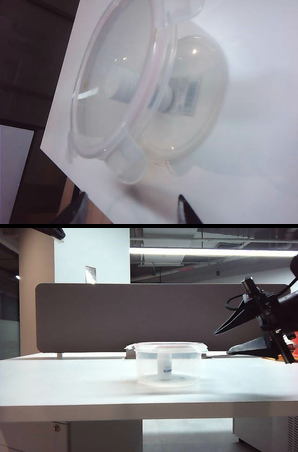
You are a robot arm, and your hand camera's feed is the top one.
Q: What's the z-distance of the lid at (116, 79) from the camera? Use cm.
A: 20.4 cm
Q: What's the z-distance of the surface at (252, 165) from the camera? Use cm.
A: 14.4 cm
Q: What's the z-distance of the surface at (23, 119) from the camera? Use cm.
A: 230.1 cm
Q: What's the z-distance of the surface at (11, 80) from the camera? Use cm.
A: 223.9 cm
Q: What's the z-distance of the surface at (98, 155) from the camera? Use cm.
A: 16.1 cm
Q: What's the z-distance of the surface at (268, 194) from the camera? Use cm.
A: 13.2 cm
